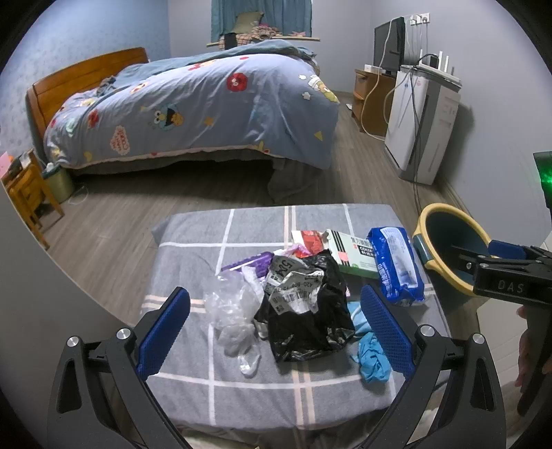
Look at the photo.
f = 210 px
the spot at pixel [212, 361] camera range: 0.24 meters
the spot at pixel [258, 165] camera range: 1.03 meters
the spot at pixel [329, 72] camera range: 2.40 meters
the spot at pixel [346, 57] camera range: 2.15 meters
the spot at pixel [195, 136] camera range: 0.72 meters
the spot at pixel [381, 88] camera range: 1.14 meters
